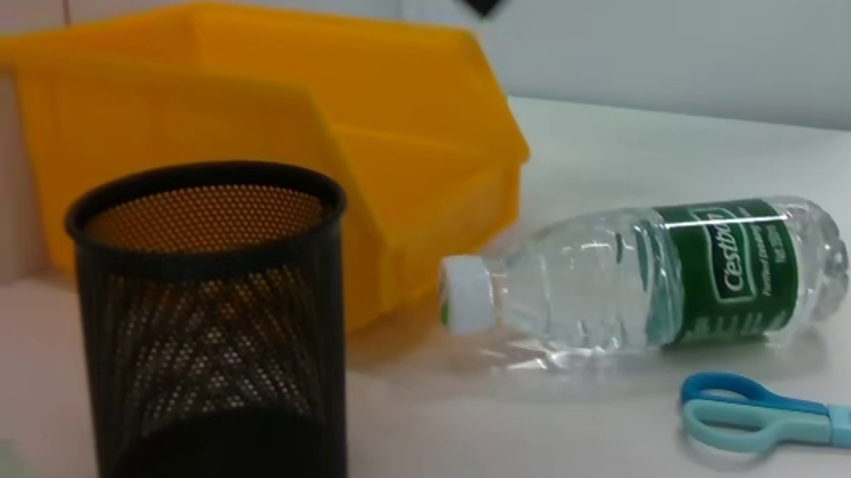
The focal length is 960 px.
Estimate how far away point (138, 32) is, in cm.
51.7
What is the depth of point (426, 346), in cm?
42.4
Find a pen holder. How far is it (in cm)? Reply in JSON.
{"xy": [208, 323], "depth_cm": 27.8}
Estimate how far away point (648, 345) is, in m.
0.41
